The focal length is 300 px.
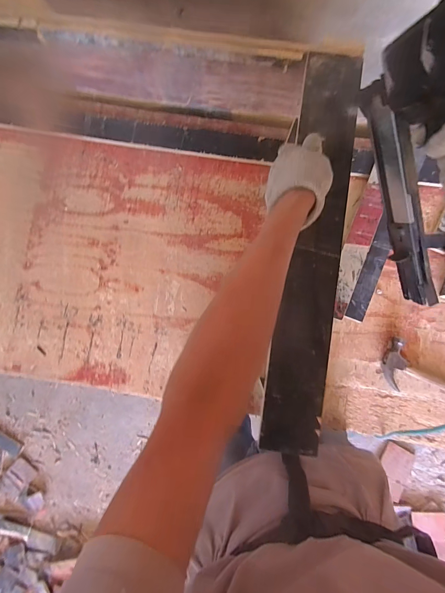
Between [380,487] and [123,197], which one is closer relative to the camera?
[380,487]

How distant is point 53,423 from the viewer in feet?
4.574

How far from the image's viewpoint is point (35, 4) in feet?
2.059

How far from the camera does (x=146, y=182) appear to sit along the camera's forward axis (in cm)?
84.1

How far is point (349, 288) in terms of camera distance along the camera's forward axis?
30.56 inches

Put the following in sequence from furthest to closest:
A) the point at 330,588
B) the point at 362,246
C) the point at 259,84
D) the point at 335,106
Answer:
the point at 362,246 > the point at 259,84 > the point at 335,106 > the point at 330,588

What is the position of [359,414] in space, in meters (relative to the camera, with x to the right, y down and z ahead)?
(0.357, 0.309, 0.782)

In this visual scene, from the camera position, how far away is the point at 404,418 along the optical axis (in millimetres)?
778

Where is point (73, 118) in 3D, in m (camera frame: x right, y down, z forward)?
(-0.418, -0.498, 0.839)

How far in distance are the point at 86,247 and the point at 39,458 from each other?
3.767 ft

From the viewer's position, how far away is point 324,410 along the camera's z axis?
784 mm

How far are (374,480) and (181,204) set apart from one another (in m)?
0.742

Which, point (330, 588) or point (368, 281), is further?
point (368, 281)

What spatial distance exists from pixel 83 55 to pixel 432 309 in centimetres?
94.0

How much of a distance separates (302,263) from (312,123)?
202mm

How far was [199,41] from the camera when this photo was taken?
437mm

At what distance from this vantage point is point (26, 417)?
1384 mm

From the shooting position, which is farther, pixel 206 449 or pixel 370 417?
pixel 370 417

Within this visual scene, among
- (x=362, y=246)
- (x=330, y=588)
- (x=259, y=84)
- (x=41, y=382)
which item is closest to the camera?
(x=330, y=588)

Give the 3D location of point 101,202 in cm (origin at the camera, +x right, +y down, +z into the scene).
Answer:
(-33.6, -26.2, 83.2)

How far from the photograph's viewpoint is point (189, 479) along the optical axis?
0.747 feet

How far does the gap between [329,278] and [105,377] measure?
25.87 inches

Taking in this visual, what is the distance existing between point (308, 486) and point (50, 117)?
1053mm
